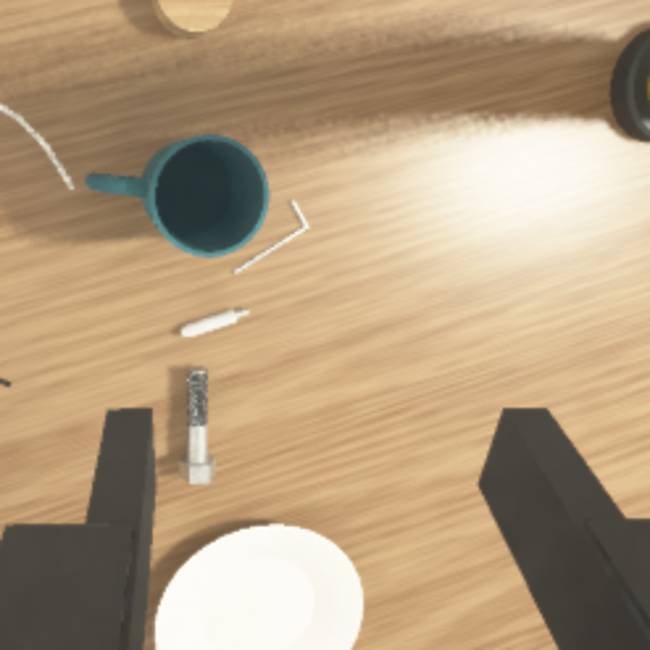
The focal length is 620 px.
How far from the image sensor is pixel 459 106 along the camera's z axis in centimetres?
48.5

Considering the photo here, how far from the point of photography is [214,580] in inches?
20.18

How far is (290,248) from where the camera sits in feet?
1.533

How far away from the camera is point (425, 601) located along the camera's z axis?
59.6cm

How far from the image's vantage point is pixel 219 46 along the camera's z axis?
0.413m
